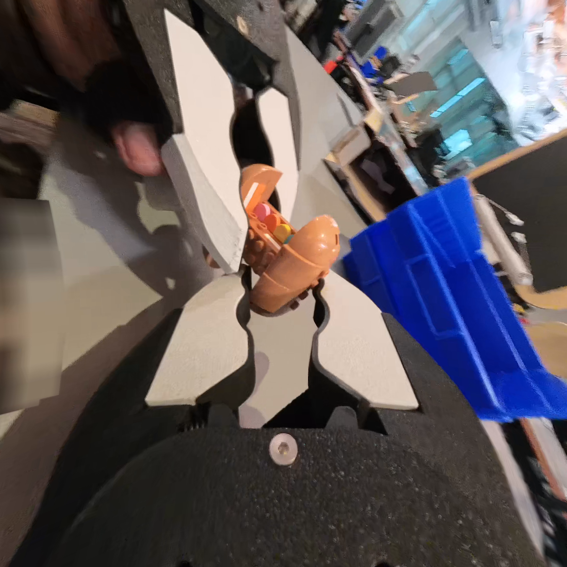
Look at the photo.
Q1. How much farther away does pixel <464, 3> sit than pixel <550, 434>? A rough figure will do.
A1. 327 cm

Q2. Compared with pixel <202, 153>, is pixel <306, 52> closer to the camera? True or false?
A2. False

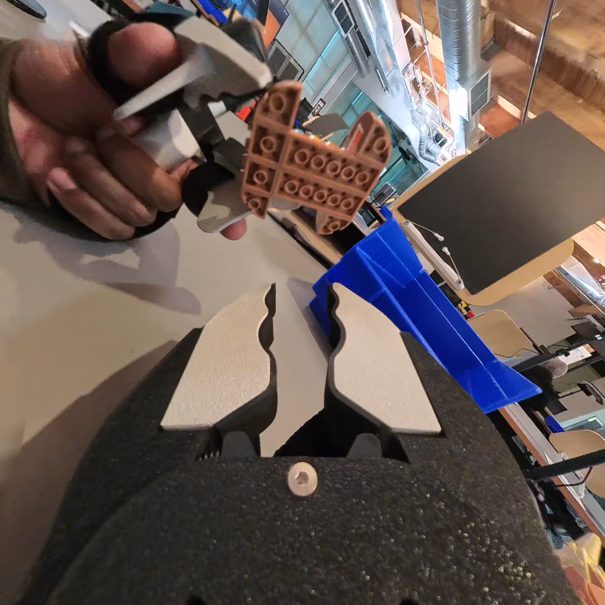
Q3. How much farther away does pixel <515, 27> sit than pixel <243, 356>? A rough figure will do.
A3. 321 cm

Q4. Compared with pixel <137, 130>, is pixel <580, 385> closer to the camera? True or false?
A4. False

